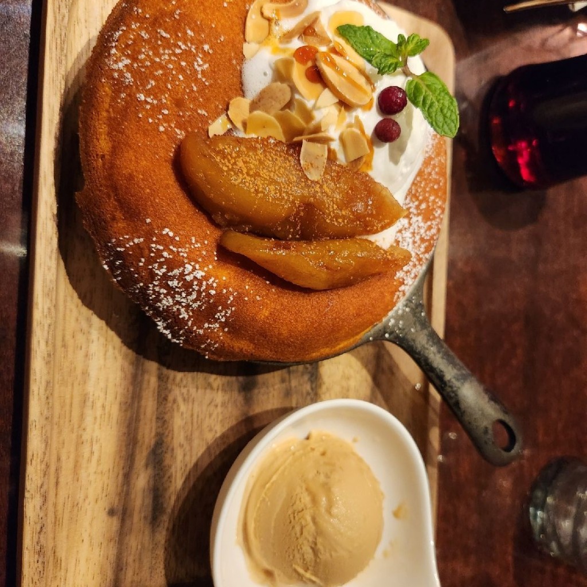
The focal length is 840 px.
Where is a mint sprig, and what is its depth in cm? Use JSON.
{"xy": [415, 86], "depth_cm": 30.3}
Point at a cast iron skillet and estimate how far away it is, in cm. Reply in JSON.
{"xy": [449, 376], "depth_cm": 35.4}
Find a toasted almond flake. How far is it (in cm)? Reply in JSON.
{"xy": [344, 79], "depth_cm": 29.3}
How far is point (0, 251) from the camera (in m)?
0.31
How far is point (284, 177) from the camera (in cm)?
28.2
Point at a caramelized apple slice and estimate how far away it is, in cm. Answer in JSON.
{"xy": [282, 191], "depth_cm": 28.1}
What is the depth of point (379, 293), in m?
0.32
